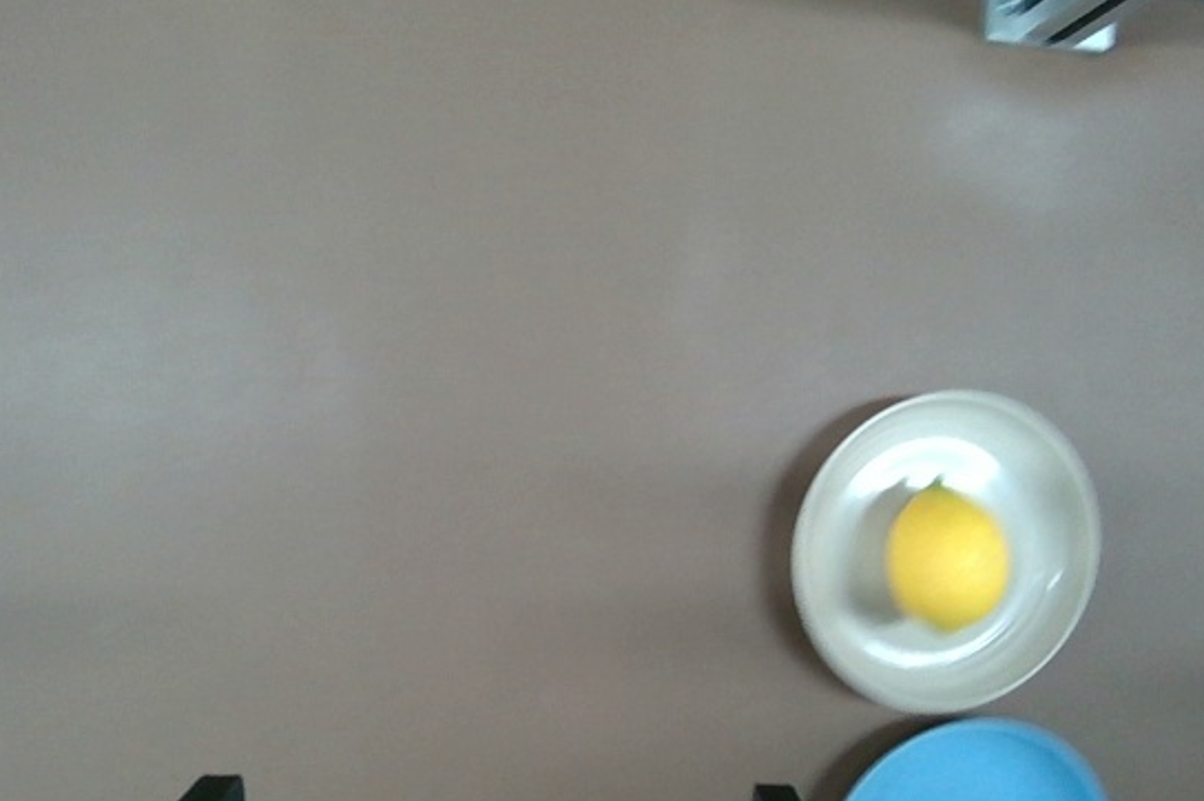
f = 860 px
Query: Scanning the photo from its right edge to its left, does the centre come before or after the lemon?
Options: after | before
Result: after
Query: With pixel x increasing to the right, is the image centre's x minus the lemon's x-coordinate positive or negative?
Options: negative | positive
Result: negative
Query: Would a sleeve tailored to the plate at (977, 441) be too loose on the lemon?
Options: no | yes
Result: yes
Query: If an opening were sized for the lemon but the plate at (977, 441) needed to pass through, would it be too narrow or too wide?
Options: too wide | too narrow
Result: too narrow
